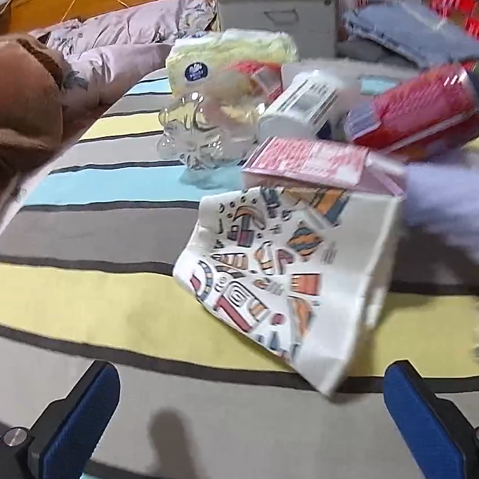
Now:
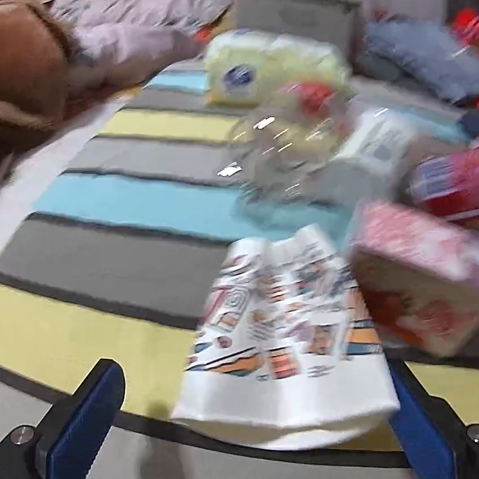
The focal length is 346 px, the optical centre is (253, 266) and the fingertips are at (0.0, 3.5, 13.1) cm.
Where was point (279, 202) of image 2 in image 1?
[212, 163]
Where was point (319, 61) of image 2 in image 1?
[269, 44]
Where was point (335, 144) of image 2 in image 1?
[264, 107]
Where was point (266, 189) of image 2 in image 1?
[199, 155]
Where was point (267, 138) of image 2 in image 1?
[191, 109]
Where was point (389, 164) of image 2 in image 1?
[311, 113]
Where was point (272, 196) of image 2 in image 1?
[205, 159]
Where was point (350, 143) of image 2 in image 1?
[276, 102]
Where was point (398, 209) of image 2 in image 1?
[303, 141]
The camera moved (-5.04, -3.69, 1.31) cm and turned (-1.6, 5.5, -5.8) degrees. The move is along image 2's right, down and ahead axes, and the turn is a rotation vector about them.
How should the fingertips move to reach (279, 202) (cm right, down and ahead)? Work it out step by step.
Match in image 1: (212, 163)
Lens distortion: small
Without the rotation = (212, 163) rotated by (1.6, -5.5, 5.8) degrees = (189, 145)
Shift in x = 189 - 279 = -90 px
Pixels from centre = 189 - 253 = -64 px
Depth = (focal length × move right - pixels from centre × move ahead) / shift = (346 × (-5.04) - (-64) × 1.31) / (-90) = (-1743.84 - (-83.84)) / (-90) = -1660 / (-90) = 18.4 cm
Right of the camera = (x - centre x) × depth / focal length = (279 - 253) × 18.4 / 346 = 1.4 cm
Down from the camera = (y - centre y) × depth / focal length = (202 - 266) × 18.4 / 346 = -3.4 cm
Offset = (right, down, depth) - fingertips = (1.4, -3.4, 18.4) - (0.0, 3.5, 13.1) = (1.4, -6.9, 5.3) cm
Between the fingers? no
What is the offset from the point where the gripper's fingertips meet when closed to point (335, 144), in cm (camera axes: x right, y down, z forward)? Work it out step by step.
Match in image 1: (264, 107)
Lens distortion: noticeable, but triangulation still works here
Without the rotation = (264, 107) rotated by (1.6, -5.5, 5.8) degrees = (247, 96)
Shift in x = 247 - 335 = -88 px
Pixels from centre = 247 - 253 = -6 px
Depth = (focal length × move right - pixels from centre × move ahead) / shift = (346 × (-5.04) - (-6) × 1.31) / (-88) = (-1743.84 - (-7.86)) / (-88) = -1735.98 / (-88) = 19.7 cm
Right of the camera ≈ 5.0 cm
Down from the camera ≈ -7.4 cm
Offset = (right, down, depth) - fingertips = (5.0, -7.4, 19.7) - (0.0, 3.5, 13.1) = (5.0, -10.9, 6.6) cm
Between the fingers? no
